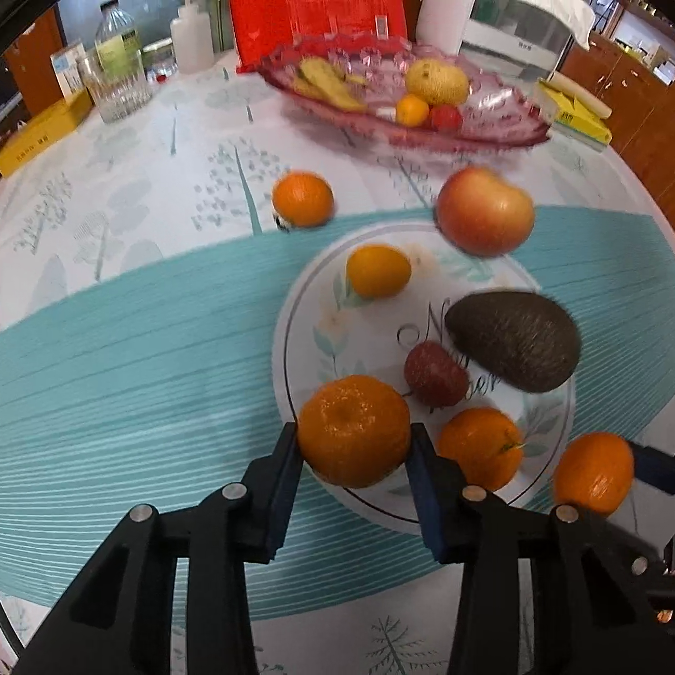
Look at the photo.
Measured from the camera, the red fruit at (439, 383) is 14.6 centimetres away.
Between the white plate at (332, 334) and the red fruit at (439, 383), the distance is 6.8 centimetres.
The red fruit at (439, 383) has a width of 3.5 centimetres.
